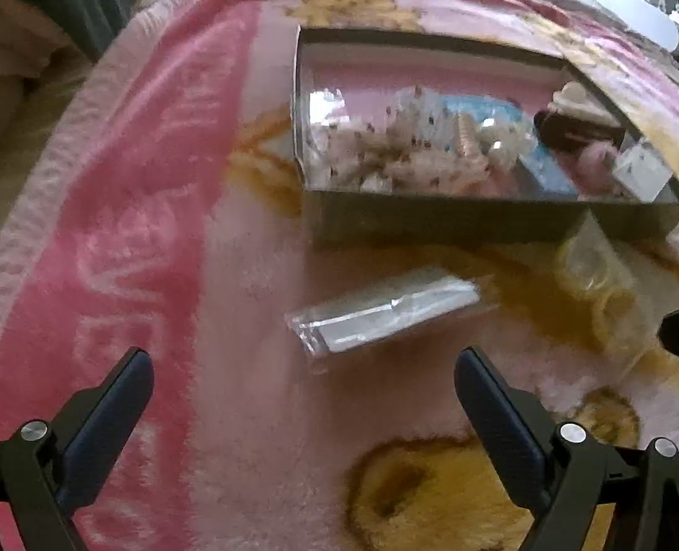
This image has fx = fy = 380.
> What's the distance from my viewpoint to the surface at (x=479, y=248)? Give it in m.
Its depth is about 0.206 m.
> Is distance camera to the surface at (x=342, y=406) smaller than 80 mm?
No
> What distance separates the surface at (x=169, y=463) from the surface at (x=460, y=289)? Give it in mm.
The distance is about 145 mm.
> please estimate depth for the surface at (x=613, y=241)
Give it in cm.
I'd estimate 22.0 cm.
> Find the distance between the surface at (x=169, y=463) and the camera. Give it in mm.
It's roughly 131 mm from the lens.
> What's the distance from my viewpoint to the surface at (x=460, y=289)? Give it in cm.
About 16.7 cm.
